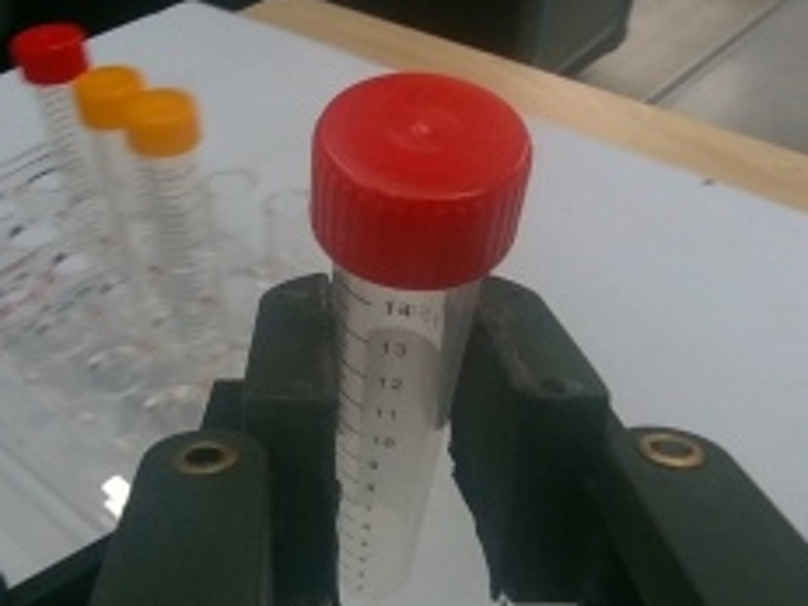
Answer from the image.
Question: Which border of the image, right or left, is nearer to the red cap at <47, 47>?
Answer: left

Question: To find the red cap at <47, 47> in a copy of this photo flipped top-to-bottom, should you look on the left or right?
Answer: left

